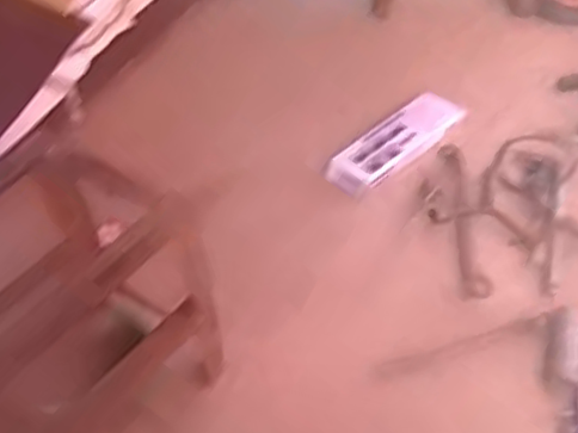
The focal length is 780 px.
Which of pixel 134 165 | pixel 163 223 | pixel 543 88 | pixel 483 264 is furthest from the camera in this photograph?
pixel 543 88

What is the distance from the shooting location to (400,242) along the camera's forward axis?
1.060 m

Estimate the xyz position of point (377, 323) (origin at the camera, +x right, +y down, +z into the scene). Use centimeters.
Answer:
(11.1, 13.4, 97.2)

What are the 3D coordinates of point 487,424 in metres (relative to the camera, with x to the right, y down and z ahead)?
(0.226, 0.236, 0.875)

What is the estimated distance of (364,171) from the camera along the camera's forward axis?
1128 millimetres

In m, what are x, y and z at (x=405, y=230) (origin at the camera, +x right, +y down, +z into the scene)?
(0.161, 0.020, 1.072)

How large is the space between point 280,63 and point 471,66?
0.323 meters

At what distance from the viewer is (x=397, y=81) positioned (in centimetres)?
126.6

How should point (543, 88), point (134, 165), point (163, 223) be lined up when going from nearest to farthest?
point (163, 223) < point (134, 165) < point (543, 88)

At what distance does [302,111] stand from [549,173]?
0.382 meters

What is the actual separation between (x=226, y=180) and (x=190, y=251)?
1.239 ft

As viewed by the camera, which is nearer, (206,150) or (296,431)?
(296,431)

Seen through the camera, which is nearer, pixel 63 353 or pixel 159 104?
pixel 63 353

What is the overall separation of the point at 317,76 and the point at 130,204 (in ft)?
1.811

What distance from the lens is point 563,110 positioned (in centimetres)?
119.9

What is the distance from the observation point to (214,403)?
945 mm

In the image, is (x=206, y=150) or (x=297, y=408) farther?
(x=206, y=150)

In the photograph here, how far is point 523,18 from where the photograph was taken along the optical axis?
4.531 ft

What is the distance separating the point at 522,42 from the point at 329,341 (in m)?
0.691

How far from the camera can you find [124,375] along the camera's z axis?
846mm

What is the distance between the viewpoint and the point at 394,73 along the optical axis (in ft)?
4.208

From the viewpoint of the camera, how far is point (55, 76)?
3.081ft

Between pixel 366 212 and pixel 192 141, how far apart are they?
0.914ft
